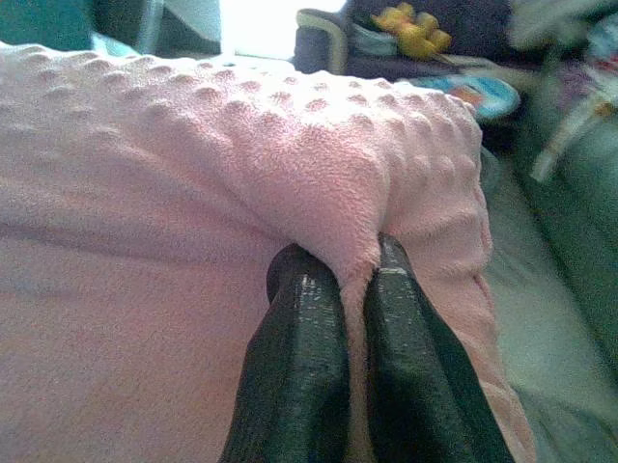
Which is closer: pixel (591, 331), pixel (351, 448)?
Going with pixel (351, 448).
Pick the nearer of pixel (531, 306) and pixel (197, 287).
The closer one is pixel (197, 287).
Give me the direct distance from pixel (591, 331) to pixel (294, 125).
About 41.6 inches.
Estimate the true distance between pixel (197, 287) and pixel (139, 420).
I get 1.3 inches.
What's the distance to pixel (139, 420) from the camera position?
The camera is 3.3 inches from pixel (139, 420).
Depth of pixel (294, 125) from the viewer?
3.9 inches.
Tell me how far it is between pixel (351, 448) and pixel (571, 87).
Straight line: 48.6 inches.
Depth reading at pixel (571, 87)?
39.9 inches or so.
